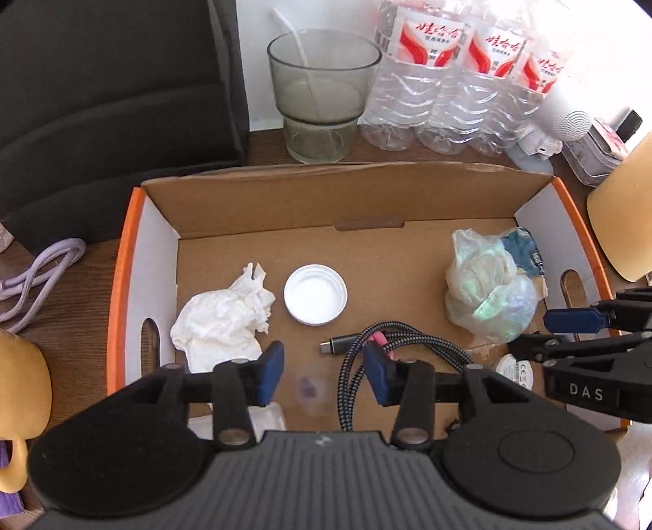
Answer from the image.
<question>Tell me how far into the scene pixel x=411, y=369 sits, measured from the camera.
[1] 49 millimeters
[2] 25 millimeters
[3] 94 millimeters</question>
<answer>3</answer>
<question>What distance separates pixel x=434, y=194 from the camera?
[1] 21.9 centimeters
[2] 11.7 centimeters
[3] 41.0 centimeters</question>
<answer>1</answer>
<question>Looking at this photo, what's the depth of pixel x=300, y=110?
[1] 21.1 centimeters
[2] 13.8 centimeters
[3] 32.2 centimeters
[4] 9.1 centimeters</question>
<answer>1</answer>
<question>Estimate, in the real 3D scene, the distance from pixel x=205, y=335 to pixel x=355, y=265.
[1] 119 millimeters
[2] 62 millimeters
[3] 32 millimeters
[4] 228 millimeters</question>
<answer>1</answer>
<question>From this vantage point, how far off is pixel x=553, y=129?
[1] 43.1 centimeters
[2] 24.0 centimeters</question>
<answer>2</answer>
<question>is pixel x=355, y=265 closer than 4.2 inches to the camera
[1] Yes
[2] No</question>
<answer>2</answer>
